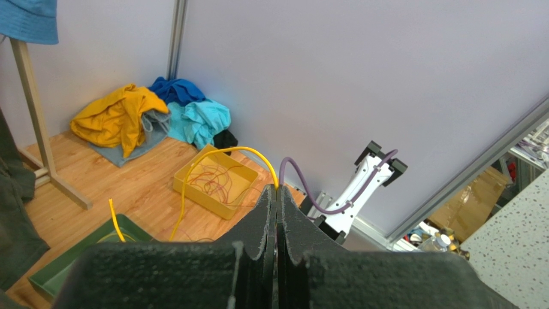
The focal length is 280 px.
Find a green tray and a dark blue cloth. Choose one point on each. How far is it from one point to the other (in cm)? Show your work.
Green tray: at (46, 280), depth ≈ 55.6 cm
Dark blue cloth: at (176, 90), depth ≈ 98.1 cm
Gap across the image ≈ 49.5 cm
Depth gap = 98.1 - 55.6 = 42.5 cm
Distance = sqrt(gap across the image^2 + depth gap^2) = sqrt(49.5^2 + 42.5^2) = 65.2 cm
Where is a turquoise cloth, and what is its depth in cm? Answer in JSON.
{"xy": [200, 119], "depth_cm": 96.0}
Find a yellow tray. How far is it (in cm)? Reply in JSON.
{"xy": [242, 175], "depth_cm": 94.6}
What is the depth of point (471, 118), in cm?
70.3
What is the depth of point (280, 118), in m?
0.968
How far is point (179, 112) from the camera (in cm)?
99.1
